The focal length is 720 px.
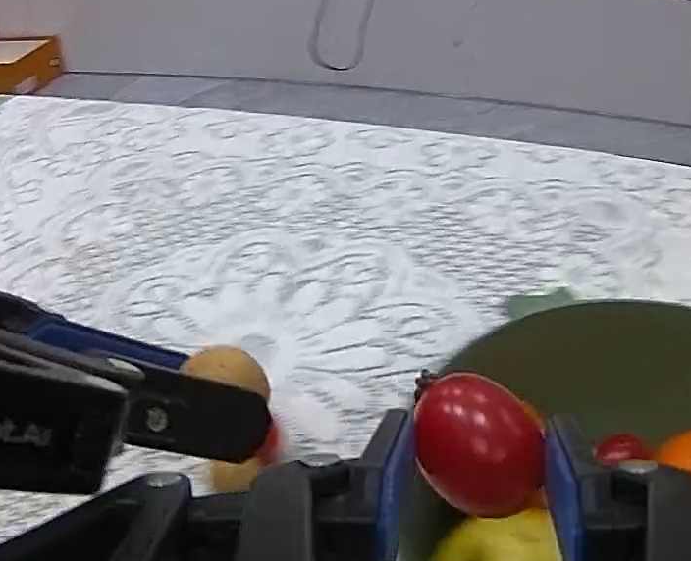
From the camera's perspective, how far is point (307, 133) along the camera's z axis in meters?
0.64

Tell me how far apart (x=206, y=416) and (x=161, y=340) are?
0.914 feet

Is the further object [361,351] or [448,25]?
[448,25]

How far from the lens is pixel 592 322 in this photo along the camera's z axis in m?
0.30

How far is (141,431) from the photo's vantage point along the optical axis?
0.15 m

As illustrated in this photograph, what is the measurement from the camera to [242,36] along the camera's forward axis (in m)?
1.77

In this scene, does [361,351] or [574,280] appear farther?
[574,280]

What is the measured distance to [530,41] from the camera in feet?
5.06

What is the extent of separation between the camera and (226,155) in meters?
0.62

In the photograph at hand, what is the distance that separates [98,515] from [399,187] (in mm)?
485

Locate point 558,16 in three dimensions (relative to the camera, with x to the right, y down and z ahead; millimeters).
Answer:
(451, -579, 1485)

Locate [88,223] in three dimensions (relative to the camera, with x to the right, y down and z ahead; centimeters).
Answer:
(-20.1, -4.2, 54.8)

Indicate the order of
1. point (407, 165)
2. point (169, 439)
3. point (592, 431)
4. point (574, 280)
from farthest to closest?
point (407, 165) → point (574, 280) → point (592, 431) → point (169, 439)

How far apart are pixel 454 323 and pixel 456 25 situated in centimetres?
130.8

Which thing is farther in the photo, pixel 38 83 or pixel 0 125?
pixel 38 83

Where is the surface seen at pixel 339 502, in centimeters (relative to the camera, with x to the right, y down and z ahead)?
(-0.2, 3.2, 10.4)

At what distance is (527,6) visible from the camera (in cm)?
149.8

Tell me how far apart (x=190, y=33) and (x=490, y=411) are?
184.8cm

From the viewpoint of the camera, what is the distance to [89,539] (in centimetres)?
8.3

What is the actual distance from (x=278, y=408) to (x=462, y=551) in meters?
0.16

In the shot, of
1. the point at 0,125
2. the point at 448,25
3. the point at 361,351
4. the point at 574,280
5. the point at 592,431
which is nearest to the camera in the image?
the point at 592,431

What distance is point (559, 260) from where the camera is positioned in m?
0.47

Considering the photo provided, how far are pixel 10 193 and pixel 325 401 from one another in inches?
14.97
